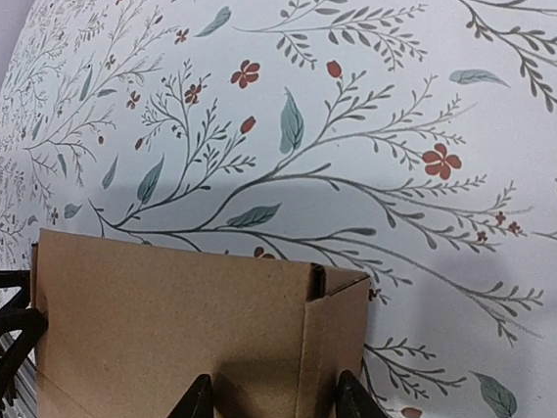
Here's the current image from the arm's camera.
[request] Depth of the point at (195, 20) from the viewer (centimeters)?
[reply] About 18.7 cm.
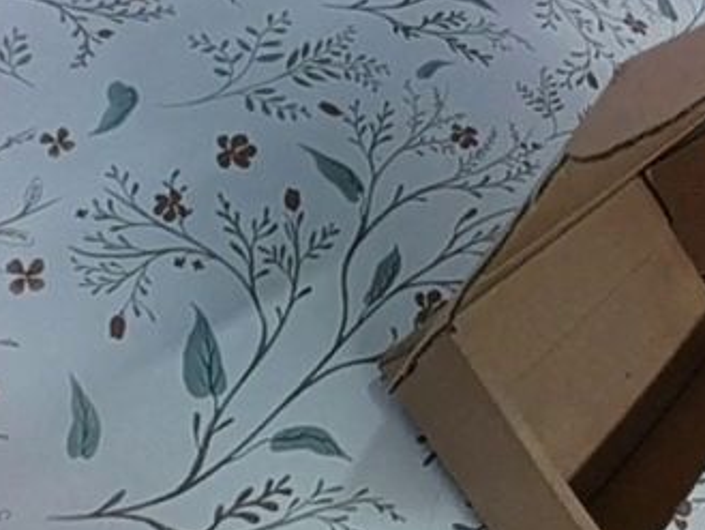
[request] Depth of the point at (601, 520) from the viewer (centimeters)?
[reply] About 23.8 cm.
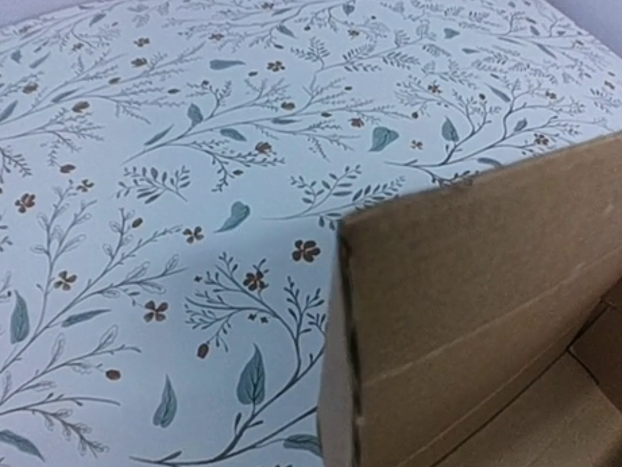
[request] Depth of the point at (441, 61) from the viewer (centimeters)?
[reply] About 42.7 cm.
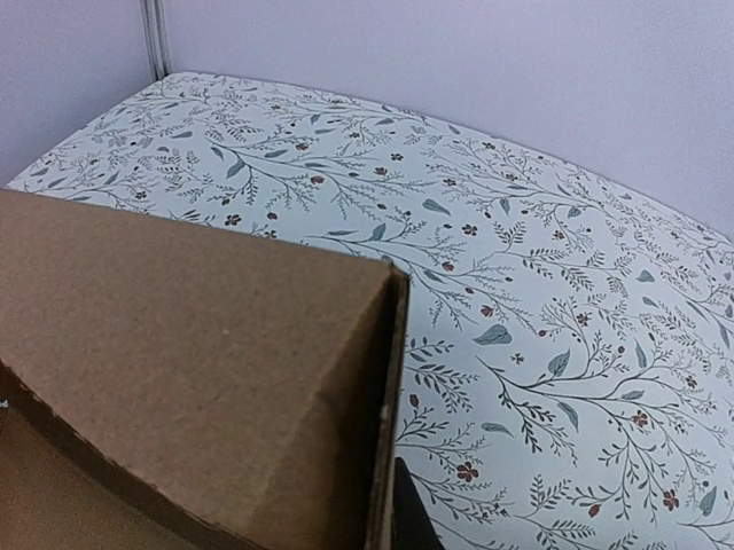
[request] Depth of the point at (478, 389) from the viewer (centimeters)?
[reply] About 27.1 cm.
